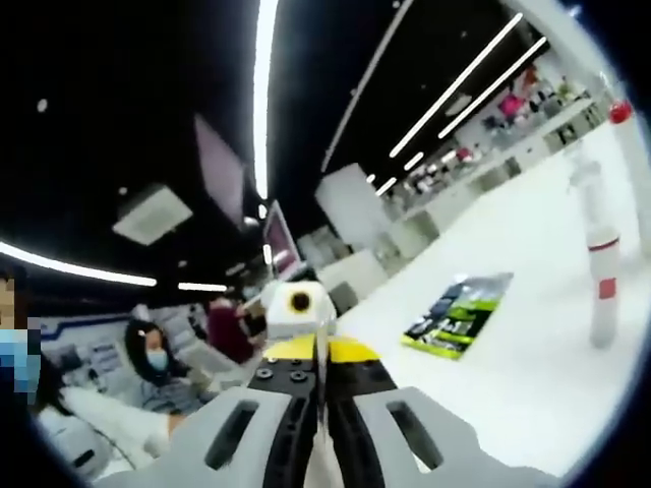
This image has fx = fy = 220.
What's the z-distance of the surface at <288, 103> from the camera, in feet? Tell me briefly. About 8.0 feet.
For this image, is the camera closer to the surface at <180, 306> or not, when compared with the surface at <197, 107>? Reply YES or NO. NO
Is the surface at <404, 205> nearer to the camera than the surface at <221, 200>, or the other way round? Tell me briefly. The surface at <221, 200>, by the look of it.
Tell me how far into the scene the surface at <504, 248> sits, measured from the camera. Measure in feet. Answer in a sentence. The surface at <504, 248> sits about 1.0 feet away.
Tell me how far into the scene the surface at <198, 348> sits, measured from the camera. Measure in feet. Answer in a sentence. The surface at <198, 348> sits about 3.5 feet away.
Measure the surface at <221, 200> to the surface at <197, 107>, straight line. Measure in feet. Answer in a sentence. I'd say 5.2 feet.
